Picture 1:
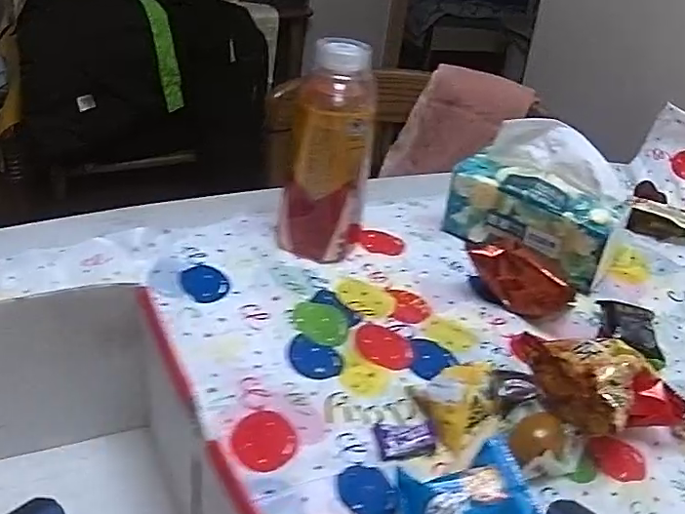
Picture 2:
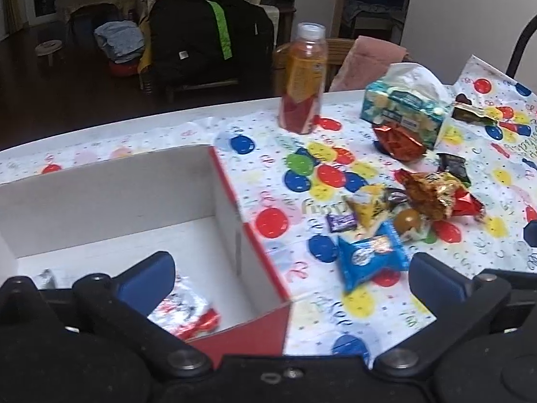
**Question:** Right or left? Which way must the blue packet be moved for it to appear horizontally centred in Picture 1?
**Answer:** left

